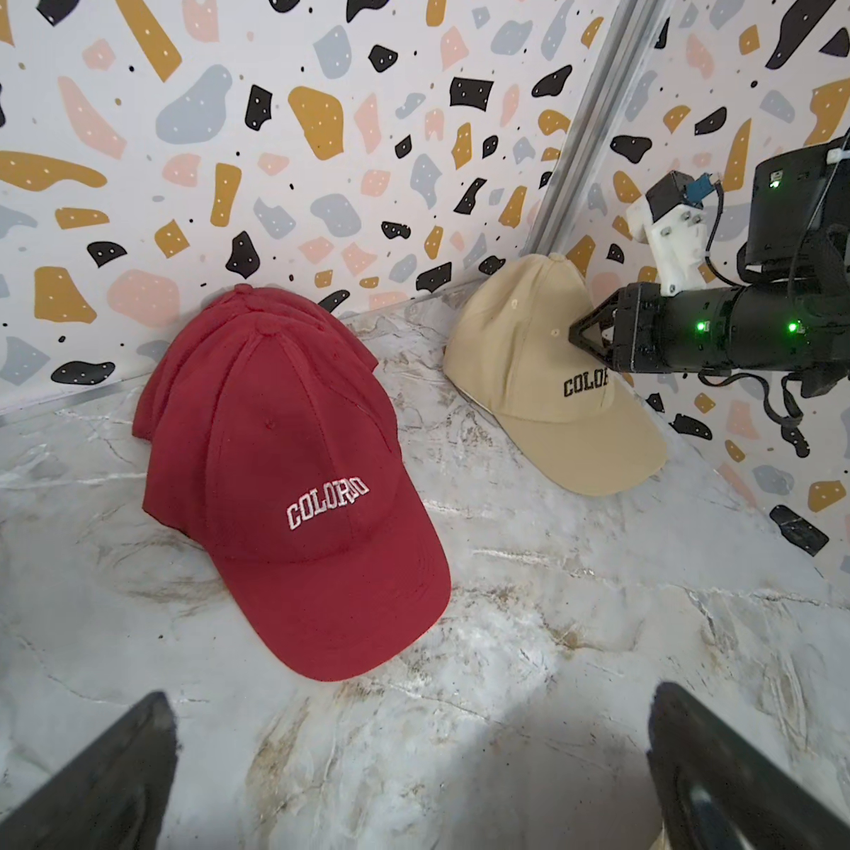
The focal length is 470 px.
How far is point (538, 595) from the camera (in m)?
0.387
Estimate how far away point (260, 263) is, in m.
0.447
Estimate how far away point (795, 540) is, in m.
0.529
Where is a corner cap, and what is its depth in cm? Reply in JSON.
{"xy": [531, 353], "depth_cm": 46.5}
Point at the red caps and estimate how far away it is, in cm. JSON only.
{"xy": [282, 470], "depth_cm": 31.8}
